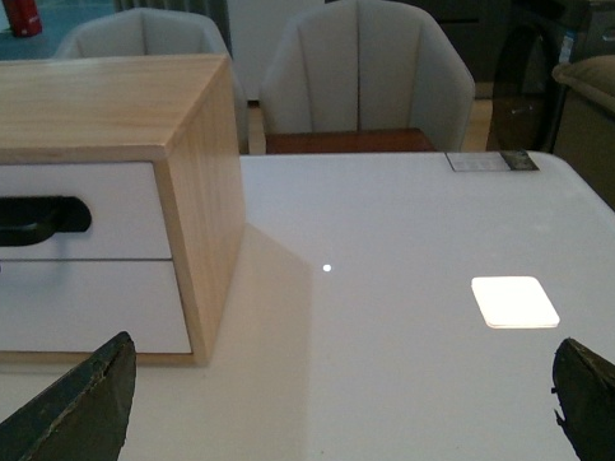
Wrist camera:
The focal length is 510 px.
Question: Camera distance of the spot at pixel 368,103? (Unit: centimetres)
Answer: 122.9 cm

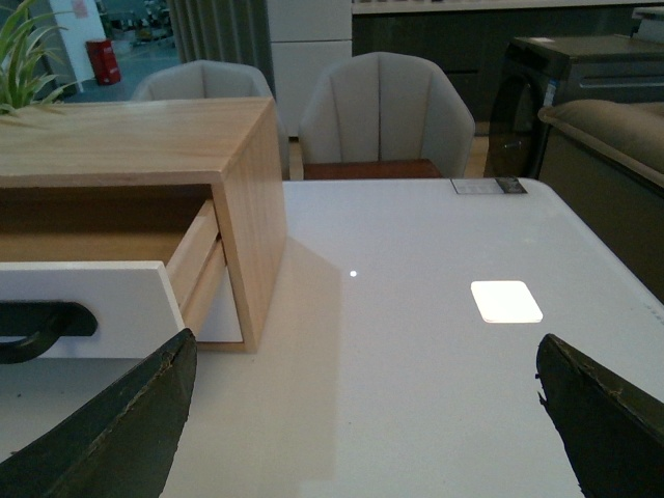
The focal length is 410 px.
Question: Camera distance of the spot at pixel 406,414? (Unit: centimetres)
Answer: 39.9 cm

